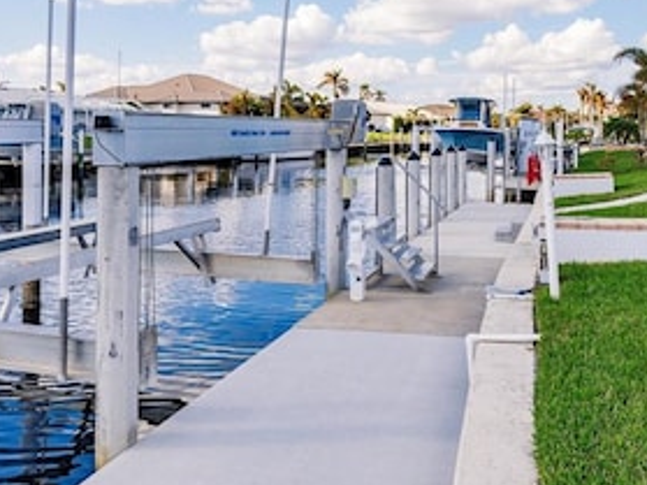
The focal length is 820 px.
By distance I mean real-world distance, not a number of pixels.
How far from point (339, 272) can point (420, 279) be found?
1213 mm

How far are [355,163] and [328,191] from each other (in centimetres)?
5791

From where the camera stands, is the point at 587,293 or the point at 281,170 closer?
the point at 587,293

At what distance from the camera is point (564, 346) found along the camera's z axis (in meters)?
6.93

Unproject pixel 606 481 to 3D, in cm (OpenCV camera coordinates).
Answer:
(145, 120, 436)

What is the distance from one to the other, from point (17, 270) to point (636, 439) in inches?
272

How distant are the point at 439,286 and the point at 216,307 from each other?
13.2 ft

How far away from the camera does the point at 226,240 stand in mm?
22178

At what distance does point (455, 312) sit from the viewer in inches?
392

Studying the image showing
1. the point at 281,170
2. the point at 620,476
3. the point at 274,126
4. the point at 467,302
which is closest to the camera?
the point at 620,476

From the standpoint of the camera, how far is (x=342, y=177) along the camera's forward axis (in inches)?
414

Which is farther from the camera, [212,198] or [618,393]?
[212,198]

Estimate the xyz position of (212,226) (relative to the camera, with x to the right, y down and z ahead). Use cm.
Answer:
(-157, -25, 1164)

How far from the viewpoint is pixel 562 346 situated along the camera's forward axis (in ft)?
22.8

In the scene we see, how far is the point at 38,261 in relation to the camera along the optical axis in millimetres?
9751

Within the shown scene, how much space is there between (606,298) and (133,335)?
5.09 meters

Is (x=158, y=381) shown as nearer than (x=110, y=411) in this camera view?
No

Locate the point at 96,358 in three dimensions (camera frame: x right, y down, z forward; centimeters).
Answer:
(-168, 84, 624)

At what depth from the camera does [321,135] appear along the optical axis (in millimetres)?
10069

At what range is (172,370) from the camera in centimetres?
1024

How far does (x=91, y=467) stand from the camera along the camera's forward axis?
7.85 m

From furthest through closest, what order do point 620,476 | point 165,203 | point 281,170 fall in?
1. point 281,170
2. point 165,203
3. point 620,476

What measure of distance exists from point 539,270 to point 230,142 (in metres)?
5.09
